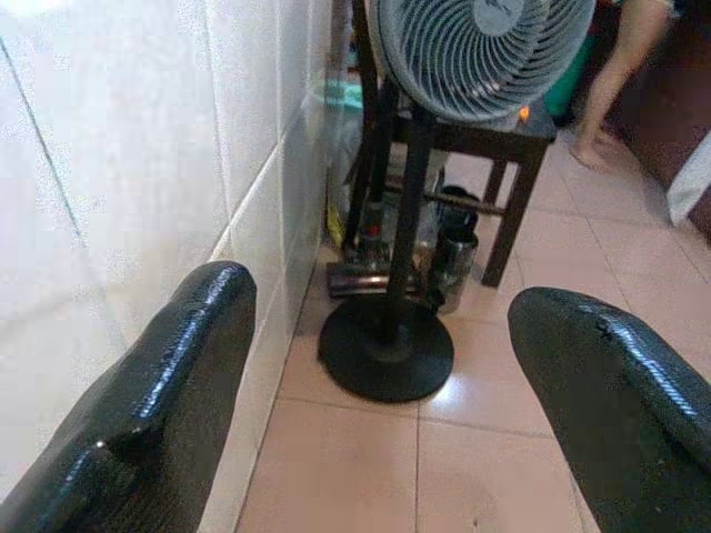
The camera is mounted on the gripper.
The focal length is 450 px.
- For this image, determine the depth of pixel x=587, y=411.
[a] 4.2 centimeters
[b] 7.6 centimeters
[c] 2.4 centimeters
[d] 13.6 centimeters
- b
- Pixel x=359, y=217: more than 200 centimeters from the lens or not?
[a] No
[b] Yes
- a
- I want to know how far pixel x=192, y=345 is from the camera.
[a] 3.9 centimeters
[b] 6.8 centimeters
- b
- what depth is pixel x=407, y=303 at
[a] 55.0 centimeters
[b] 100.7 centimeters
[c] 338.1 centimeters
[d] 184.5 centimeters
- b
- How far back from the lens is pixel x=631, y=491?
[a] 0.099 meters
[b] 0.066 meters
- b
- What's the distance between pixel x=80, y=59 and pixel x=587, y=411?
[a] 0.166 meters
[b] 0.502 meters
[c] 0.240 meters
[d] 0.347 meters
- c
